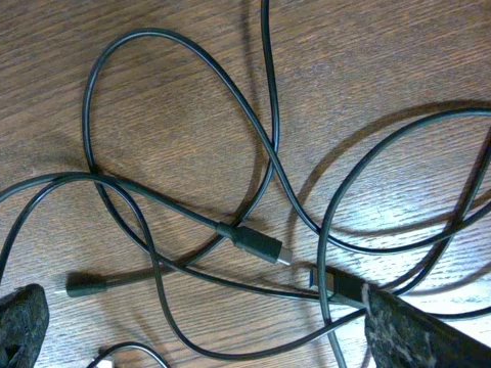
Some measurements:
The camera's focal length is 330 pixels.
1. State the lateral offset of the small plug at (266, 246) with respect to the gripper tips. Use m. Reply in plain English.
The TCP must translate sideways to align with the small plug at (266, 246), by 0.029 m right.
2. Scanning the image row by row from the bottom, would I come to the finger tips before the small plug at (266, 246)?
Yes.
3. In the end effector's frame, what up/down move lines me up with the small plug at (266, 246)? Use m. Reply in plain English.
In the gripper's frame, the vertical correction needed to align with the small plug at (266, 246) is 0.031 m down.
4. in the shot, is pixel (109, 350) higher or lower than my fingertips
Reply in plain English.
In the shot, pixel (109, 350) appears lower than the fingertips.
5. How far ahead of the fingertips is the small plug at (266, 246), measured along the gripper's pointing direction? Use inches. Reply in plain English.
The small plug at (266, 246) lies ahead of the gripper tips, along the gripper axis, by 2.9 in.
